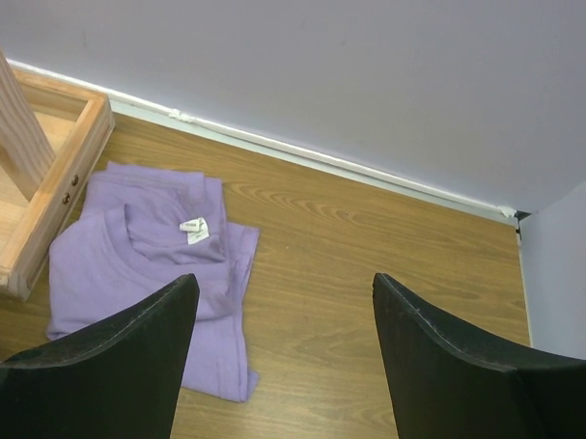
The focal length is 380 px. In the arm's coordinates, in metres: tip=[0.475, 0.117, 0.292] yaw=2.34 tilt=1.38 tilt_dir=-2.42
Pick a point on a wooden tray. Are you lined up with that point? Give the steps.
Wooden tray: at (74, 115)
Where the gripper would land if lowered straight down: (231, 377)
Offset right in the image ≈ -0.208 m
Offset up in the image ≈ 0.287 m
Image right, in the arm's axes = (cos(yaw), sin(yaw)) = (cos(2.34), sin(2.34)) = (-0.696, 0.718)
Image up, in the arm's axes = (-sin(yaw), cos(yaw)) = (-0.718, -0.696)
Move = offset right · image right + offset up · image up = -0.208 · (-0.696, 0.718) + 0.287 · (-0.718, -0.696) = (-0.061, -0.349) m
Target = tip + move = (0.475, 0.117) + (-0.061, -0.349) = (0.414, -0.232) m
Length of the move = √((-0.061)² + (-0.349)²) = 0.354 m
Lined up (within 0.02 m)? 0.354 ≥ 0.02, so no
